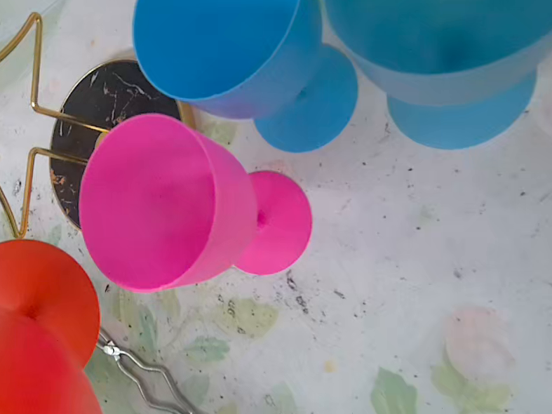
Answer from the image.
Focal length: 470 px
[INFO] the spot at (x=470, y=321) camera distance (metres): 0.342
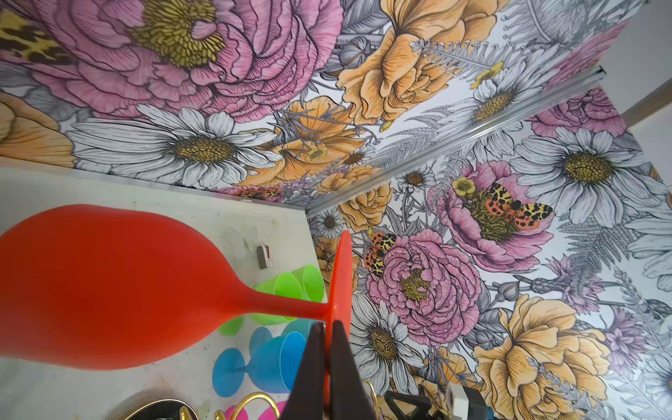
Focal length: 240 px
[INFO] the spot at (x=390, y=354) camera distance (metres): 0.816
